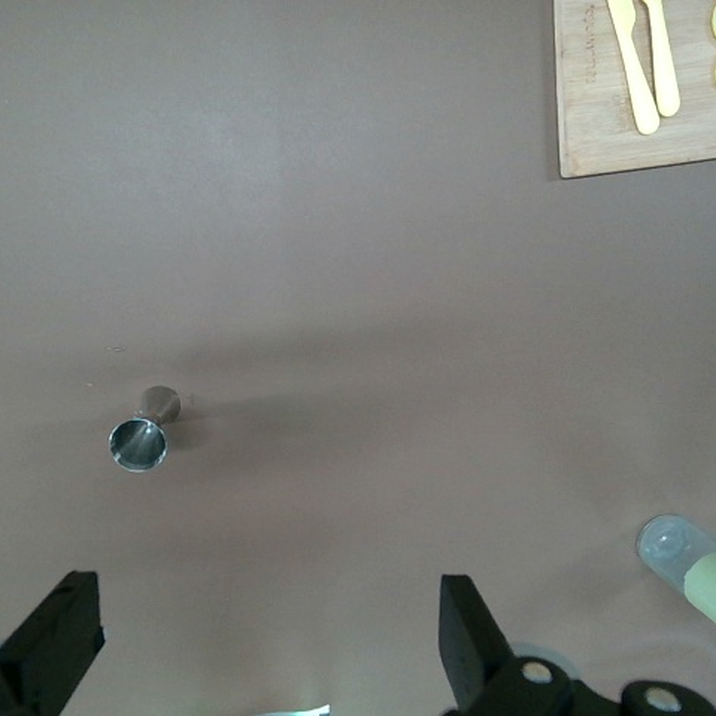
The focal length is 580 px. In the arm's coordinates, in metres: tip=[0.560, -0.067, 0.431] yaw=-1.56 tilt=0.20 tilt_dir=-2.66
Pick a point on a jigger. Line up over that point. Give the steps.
Jigger: pixel (136, 440)
Where the gripper would land: (259, 314)
Offset right in the image ≈ -0.112 m
Offset up in the image ≈ -0.090 m
Image right, in the arm's axes = (cos(yaw), sin(yaw)) = (cos(-1.56), sin(-1.56)) = (0.011, -1.000)
Image up, in the arm's axes = (-sin(yaw), cos(yaw)) = (1.000, 0.011)
Move = offset right × image right + offset up × image up = -0.112 × (0.011, -1.000) + (-0.090) × (1.000, 0.011) = (-0.091, 0.111) m
New position = tip + move = (0.560, -0.067) + (-0.091, 0.111) = (0.469, 0.044) m
Length of the move = √((-0.091)² + 0.111²) = 0.144 m
Lined up already (within 0.02 m)? 0.144 ≥ 0.02, so no
